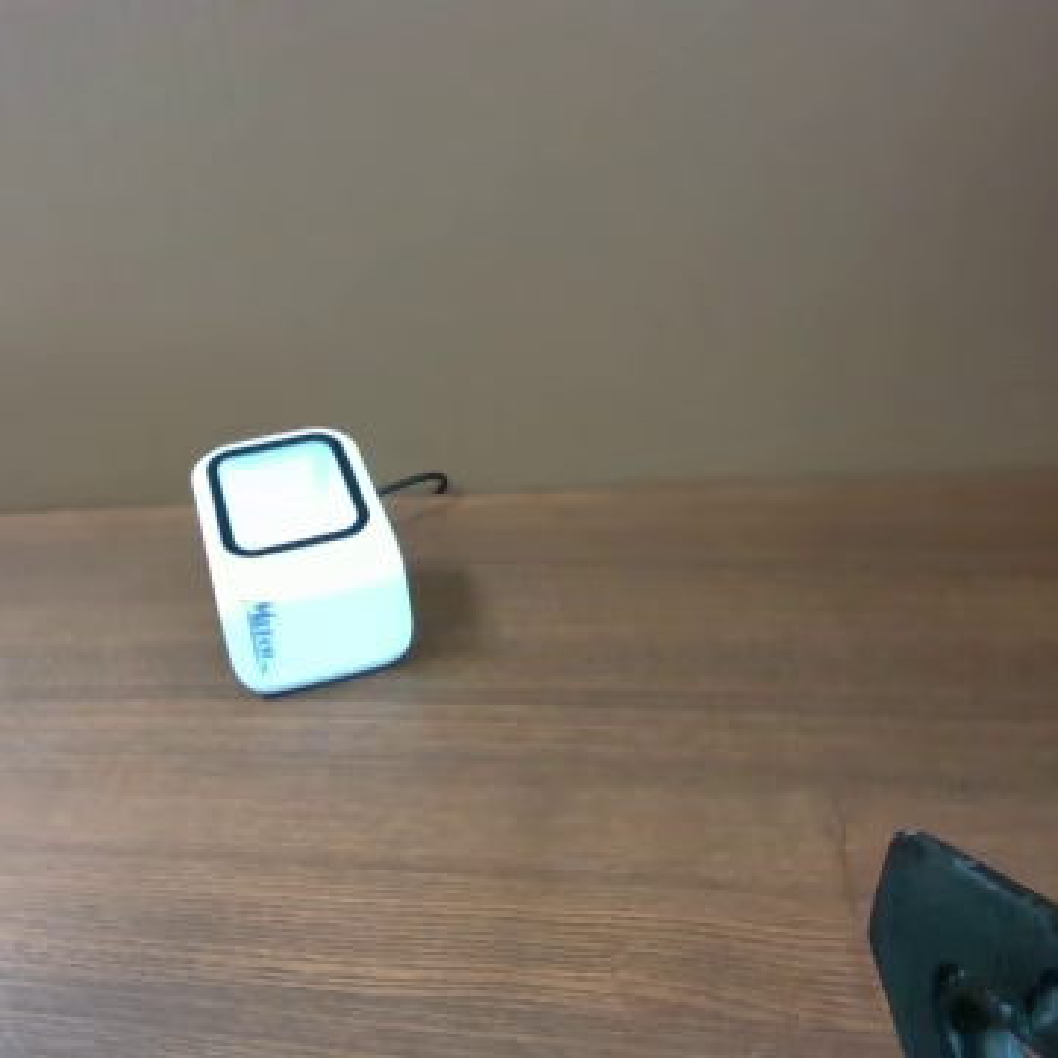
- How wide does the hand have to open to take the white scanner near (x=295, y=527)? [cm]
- Something like 8.6 centimetres.
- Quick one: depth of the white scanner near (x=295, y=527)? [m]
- About 0.461 metres.
